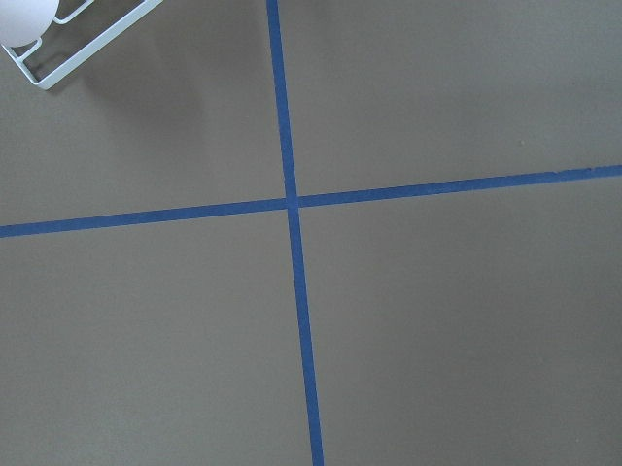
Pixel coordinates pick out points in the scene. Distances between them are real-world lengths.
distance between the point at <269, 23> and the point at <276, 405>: 33.3 centimetres
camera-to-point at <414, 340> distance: 39.7 centimetres
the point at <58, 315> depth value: 39.3 centimetres
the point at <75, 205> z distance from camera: 39.2 centimetres
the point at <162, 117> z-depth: 39.2 centimetres
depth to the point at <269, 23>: 39.2 centimetres
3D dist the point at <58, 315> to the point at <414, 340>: 31.2 centimetres
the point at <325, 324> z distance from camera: 39.6 centimetres
